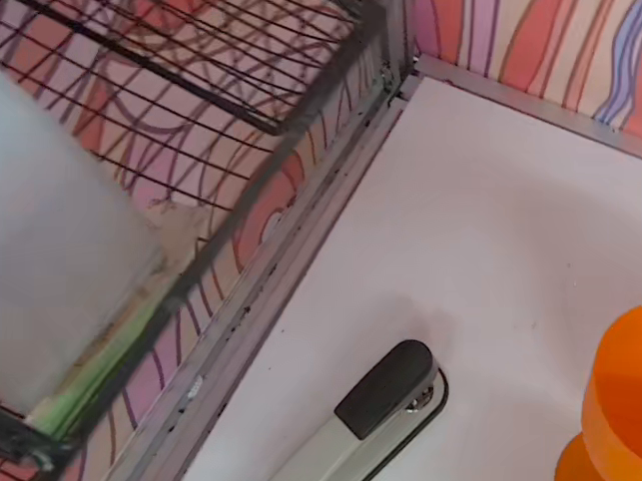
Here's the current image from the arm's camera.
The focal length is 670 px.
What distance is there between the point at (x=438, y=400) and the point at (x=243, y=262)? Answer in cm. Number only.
20.7
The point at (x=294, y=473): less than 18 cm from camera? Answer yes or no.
no
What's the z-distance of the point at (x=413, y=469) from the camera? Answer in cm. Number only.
44.1
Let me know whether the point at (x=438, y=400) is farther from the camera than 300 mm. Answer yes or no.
yes
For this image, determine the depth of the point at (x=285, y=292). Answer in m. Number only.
0.532
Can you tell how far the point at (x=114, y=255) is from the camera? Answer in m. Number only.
0.179
